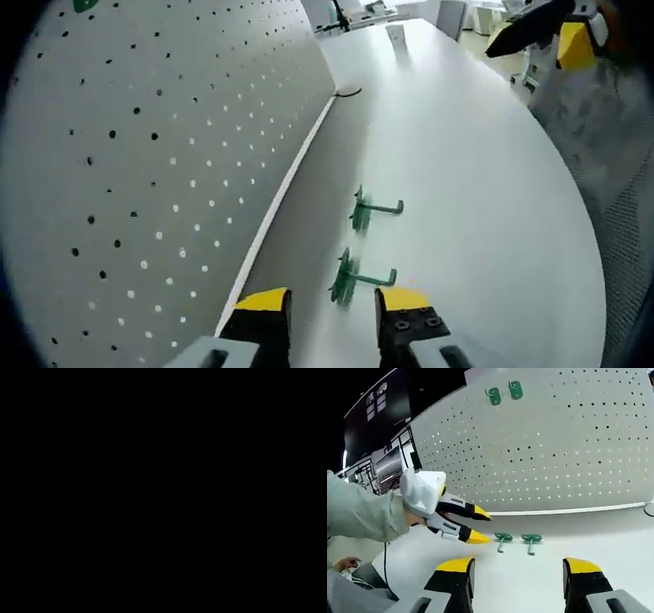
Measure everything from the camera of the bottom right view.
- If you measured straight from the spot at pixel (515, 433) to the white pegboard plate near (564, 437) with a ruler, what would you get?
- Around 10.7 cm, point to point.
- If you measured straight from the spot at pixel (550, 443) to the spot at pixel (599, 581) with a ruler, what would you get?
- Around 28.9 cm, point to point.
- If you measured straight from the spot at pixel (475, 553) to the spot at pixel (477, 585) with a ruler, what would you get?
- Around 8.8 cm, point to point.
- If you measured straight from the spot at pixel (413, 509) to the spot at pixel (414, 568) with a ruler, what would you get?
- Around 20.1 cm, point to point.
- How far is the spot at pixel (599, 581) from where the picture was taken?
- It's about 5.2 cm away.
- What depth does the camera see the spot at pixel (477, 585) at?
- 23.1 cm, roughly.
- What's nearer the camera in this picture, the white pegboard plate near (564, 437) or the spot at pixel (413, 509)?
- It's the spot at pixel (413, 509).
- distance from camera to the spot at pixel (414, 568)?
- That's 31.2 cm.
